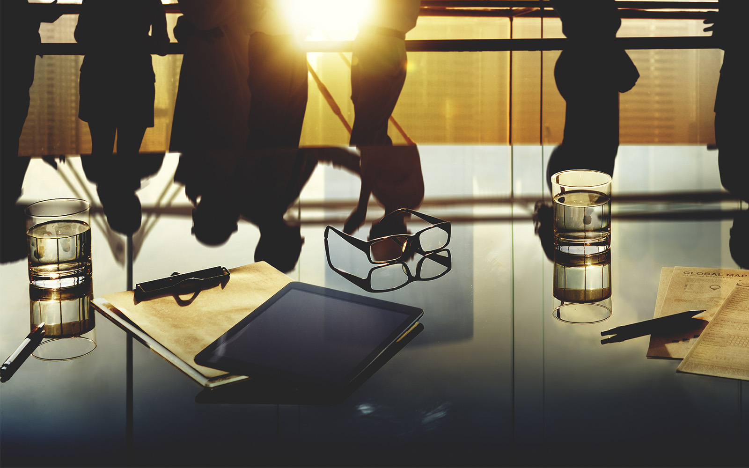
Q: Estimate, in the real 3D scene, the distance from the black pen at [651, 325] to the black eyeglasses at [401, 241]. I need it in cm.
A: Roughly 35.4 centimetres
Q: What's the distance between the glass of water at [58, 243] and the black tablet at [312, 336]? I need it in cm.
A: Roughly 33.5 centimetres
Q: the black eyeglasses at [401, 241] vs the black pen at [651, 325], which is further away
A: The black eyeglasses
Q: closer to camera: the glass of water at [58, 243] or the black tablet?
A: The black tablet
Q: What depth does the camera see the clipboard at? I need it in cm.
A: Roughly 92.8 centimetres
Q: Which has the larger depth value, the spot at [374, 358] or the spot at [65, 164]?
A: The spot at [65, 164]
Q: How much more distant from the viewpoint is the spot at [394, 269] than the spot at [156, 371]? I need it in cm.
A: Roughly 25.4 centimetres
